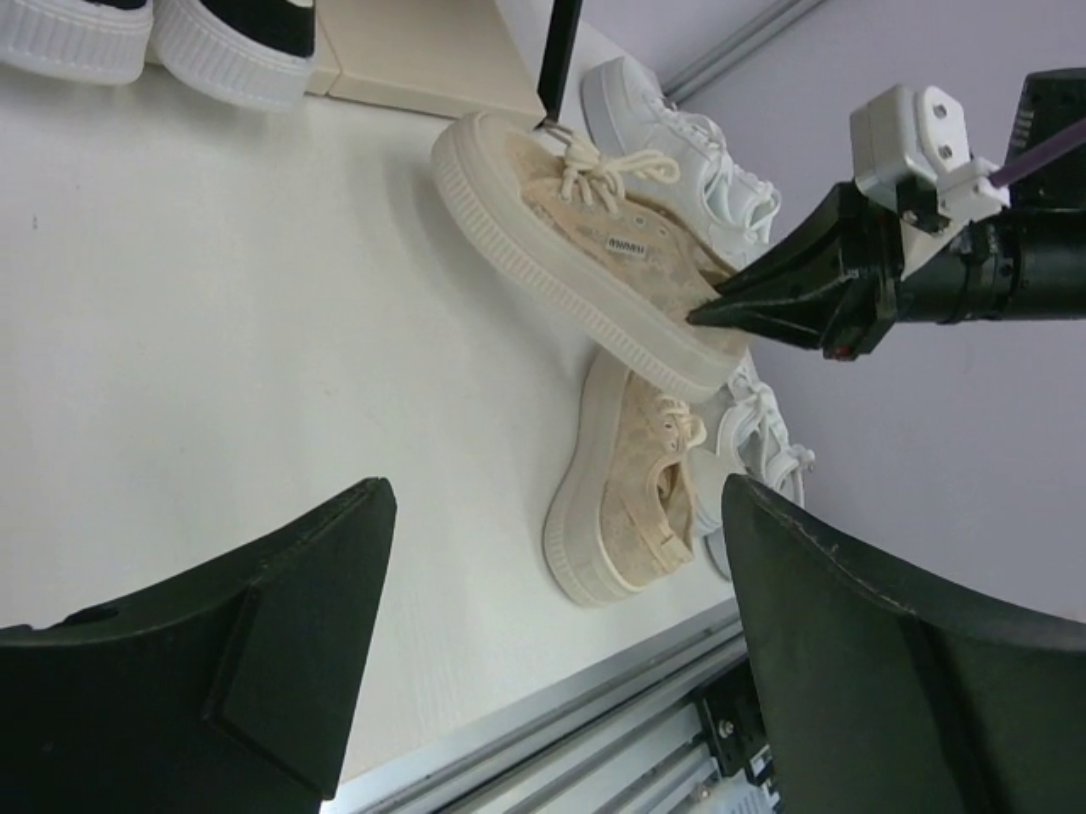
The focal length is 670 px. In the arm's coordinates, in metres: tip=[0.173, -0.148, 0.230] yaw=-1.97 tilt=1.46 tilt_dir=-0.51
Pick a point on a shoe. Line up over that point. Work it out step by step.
Shoe: at (604, 255)
Spot straight below the gripper: (188, 636)
Offset right in the image ≈ 0.132 m
Offset up in the image ≈ 0.225 m
Image right, in the arm's axes = (cos(yaw), sin(yaw)) = (cos(-1.97), sin(-1.97)) = (-0.389, -0.921)
Image up, in the arm's axes = (-sin(yaw), cos(yaw)) = (0.921, -0.389)
Move = offset right × image right + offset up × image up = 0.132 × (-0.389, -0.921) + 0.225 × (0.921, -0.389) = (0.156, -0.209) m
Target = tip + move = (0.173, -0.148) + (0.156, -0.209) = (0.329, -0.357) m
Length of the move = √(0.156² + (-0.209)²) = 0.261 m
Already lined up (within 0.02 m)? 0.261 ≥ 0.02, so no
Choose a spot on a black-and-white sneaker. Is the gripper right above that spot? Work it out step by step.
Black-and-white sneaker: at (243, 51)
Spot straight below the gripper: (188, 636)
Offset right in the image ≈ -0.075 m, after correcting for the viewing angle (in raw pixels, the point is right of the landing spot)
Offset up in the image ≈ 0.246 m
Image right, in the arm's axes = (cos(yaw), sin(yaw)) = (cos(-1.97), sin(-1.97)) = (-0.389, -0.921)
Image up, in the arm's axes = (-sin(yaw), cos(yaw)) = (0.921, -0.389)
Move = offset right × image right + offset up × image up = -0.075 × (-0.389, -0.921) + 0.246 × (0.921, -0.389) = (0.256, -0.027) m
Target = tip + move = (0.173, -0.148) + (0.256, -0.027) = (0.429, -0.175) m
Length of the move = √(0.256² + (-0.027)²) = 0.257 m
Lined up (within 0.02 m)? 0.257 ≥ 0.02, so no
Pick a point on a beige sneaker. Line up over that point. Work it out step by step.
Beige sneaker: at (620, 518)
Spot straight below the gripper: (188, 636)
Offset right in the image ≈ 0.224 m
Offset up in the image ≈ 0.103 m
Image right, in the arm's axes = (cos(yaw), sin(yaw)) = (cos(-1.97), sin(-1.97)) = (-0.389, -0.921)
Image up, in the arm's axes = (-sin(yaw), cos(yaw)) = (0.921, -0.389)
Move = offset right × image right + offset up × image up = 0.224 × (-0.389, -0.921) + 0.103 × (0.921, -0.389) = (0.008, -0.246) m
Target = tip + move = (0.173, -0.148) + (0.008, -0.246) = (0.181, -0.394) m
Length of the move = √(0.008² + (-0.246)²) = 0.246 m
Already lined up (within 0.02 m)? 0.246 ≥ 0.02, so no
